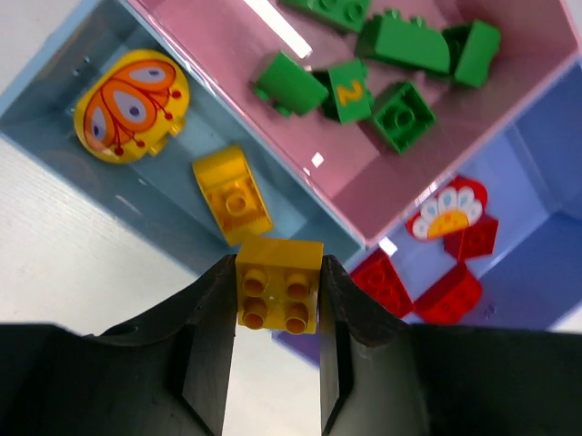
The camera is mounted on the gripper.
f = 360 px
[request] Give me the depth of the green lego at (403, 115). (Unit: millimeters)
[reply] approximately 220mm
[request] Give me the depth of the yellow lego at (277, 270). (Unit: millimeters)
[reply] approximately 130mm
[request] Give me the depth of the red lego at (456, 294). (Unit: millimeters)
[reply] approximately 294mm
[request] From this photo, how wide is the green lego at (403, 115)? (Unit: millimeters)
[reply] approximately 33mm
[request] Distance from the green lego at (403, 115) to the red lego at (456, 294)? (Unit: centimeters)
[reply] approximately 16.2cm
